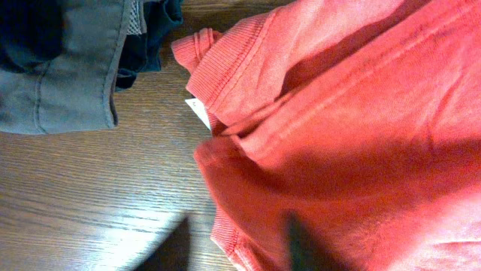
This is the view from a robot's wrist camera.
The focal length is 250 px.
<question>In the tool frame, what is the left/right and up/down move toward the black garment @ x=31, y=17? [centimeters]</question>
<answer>9.0 to the left; 7.2 up</answer>
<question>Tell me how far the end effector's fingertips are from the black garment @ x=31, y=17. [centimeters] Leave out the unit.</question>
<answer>12.5</answer>
